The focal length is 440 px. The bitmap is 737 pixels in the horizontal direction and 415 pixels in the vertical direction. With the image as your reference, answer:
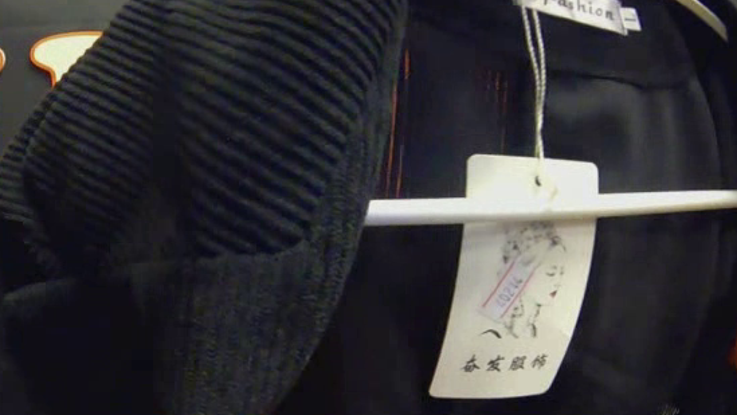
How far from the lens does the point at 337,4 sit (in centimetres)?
7.7

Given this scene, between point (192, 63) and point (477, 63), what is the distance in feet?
0.279

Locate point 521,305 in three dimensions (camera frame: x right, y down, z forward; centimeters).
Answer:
(5.4, 3.5, 13.4)

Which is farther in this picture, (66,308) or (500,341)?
(500,341)

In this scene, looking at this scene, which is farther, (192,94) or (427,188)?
(427,188)

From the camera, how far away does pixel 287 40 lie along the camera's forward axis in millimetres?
75

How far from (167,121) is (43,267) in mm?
58

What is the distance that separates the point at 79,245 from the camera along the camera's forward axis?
8.6 cm

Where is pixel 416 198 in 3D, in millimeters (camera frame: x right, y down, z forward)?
(14, -3, 126)

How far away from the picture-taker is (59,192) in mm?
81

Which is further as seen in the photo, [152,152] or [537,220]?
[537,220]

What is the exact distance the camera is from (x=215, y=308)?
0.080 metres

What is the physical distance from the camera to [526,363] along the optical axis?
0.138 m

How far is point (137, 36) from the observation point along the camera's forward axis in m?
0.078

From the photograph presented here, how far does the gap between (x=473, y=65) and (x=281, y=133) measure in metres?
0.074

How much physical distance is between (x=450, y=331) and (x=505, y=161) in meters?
0.061

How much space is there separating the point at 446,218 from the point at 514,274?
0.113 ft

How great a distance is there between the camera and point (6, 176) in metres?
0.081

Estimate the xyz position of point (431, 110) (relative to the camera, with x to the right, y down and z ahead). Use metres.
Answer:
(0.020, -0.031, 0.123)

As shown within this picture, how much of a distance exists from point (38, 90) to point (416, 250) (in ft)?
1.943

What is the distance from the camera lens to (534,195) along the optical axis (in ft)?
0.417
